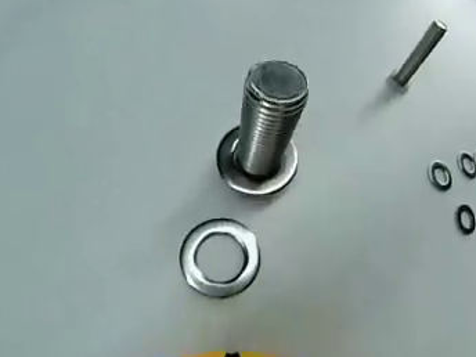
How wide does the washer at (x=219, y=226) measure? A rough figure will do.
4 centimetres

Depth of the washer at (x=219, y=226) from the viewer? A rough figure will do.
Roughly 14 centimetres from the viewpoint.

